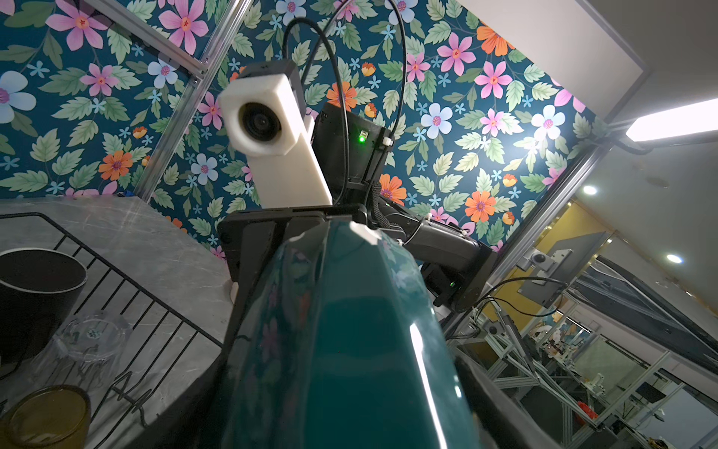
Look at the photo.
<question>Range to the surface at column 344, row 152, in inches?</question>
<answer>Its depth is about 8.8 in.</answer>
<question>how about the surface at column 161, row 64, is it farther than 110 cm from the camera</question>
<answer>No</answer>
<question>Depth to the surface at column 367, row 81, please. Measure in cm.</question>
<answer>Around 72.1 cm.</answer>
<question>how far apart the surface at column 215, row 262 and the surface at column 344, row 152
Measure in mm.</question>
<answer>Just about 653 mm.</answer>
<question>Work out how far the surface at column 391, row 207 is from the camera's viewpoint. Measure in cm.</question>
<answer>It's about 28.6 cm away.</answer>
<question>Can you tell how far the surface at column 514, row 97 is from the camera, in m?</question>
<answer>Roughly 0.701 m from the viewpoint.</answer>
